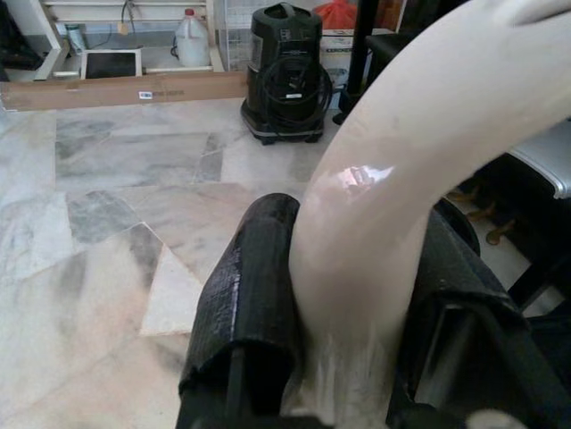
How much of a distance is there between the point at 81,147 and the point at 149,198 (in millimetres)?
381

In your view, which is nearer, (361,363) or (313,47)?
(361,363)

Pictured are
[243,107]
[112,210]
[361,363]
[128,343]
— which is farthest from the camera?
[243,107]

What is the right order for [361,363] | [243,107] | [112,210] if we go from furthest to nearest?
[243,107], [112,210], [361,363]

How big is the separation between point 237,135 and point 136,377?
87.8cm

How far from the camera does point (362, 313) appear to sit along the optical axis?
6.0 cm

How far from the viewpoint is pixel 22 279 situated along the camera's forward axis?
878mm

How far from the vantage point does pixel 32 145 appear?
1.247 metres

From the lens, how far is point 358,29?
1.232 meters

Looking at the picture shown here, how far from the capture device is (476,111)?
0.073 metres

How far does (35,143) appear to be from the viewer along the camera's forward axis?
1256mm

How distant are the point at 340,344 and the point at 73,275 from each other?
3.274 feet

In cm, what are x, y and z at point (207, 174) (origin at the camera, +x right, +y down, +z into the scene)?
(-25.6, -11.5, 118.4)

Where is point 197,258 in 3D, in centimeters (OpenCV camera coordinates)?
(-23.0, 12.8, 94.7)

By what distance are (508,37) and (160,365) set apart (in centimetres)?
83.5

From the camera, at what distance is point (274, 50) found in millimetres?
1125

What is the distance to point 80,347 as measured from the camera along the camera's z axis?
77.5 centimetres

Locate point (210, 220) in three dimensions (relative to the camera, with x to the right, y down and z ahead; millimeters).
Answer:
(-217, 30, 1043)

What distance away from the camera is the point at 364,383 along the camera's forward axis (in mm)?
67

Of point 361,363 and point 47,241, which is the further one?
point 47,241

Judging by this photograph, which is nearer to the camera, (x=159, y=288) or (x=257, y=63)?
(x=159, y=288)

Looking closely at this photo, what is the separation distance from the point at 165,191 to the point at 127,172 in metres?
0.170
